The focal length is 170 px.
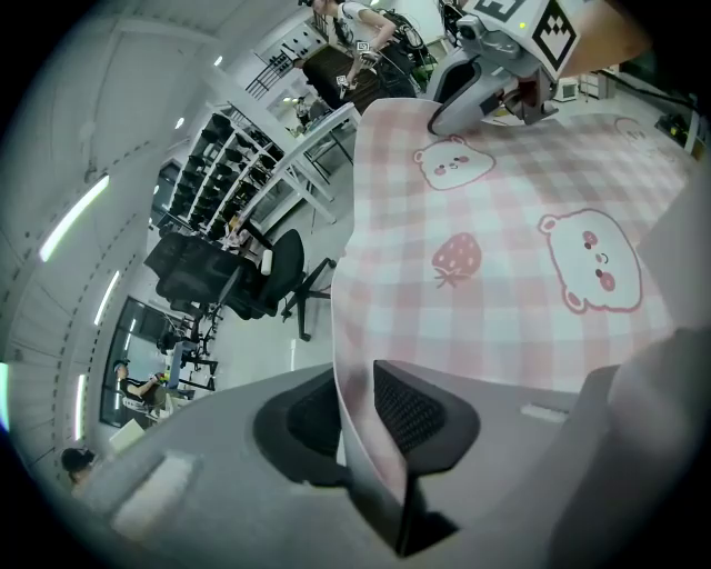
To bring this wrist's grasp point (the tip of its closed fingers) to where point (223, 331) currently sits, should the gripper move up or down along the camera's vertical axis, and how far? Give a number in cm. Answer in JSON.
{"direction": "down", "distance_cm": 82.7}

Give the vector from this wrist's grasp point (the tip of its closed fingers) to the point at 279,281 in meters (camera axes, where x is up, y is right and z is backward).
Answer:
(0.046, -0.424, -0.725)

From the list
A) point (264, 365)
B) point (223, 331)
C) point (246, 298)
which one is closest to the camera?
point (246, 298)

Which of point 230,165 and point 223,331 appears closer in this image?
point 230,165

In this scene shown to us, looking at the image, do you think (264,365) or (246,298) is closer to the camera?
(246,298)

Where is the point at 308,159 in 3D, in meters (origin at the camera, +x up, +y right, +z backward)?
(1.762, -0.731, -2.087)

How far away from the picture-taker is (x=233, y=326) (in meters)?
2.159

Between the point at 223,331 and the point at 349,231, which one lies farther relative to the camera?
the point at 223,331

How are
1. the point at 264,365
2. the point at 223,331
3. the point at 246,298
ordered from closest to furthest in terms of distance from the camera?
the point at 246,298 → the point at 264,365 → the point at 223,331

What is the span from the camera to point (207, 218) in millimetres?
2149

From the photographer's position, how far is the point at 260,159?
169.9 centimetres

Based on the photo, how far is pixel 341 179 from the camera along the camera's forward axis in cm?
214.1

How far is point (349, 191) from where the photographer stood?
1847 mm

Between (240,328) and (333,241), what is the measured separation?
1769 mm

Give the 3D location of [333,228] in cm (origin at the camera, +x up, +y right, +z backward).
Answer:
(52.8, -25.1, -165.5)

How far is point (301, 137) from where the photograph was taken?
3.492 feet

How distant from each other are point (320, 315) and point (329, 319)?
0.101 m

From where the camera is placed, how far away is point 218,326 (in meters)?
2.644

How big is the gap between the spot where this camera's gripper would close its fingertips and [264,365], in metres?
1.699

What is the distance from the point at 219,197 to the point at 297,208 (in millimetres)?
1255

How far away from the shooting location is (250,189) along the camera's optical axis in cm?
205.8

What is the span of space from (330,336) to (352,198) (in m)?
1.429

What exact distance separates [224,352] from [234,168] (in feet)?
8.717

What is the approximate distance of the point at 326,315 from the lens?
1190mm

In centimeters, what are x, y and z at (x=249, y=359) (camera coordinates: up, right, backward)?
(-86.7, -119.1, -154.8)

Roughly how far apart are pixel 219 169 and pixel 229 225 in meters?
0.821
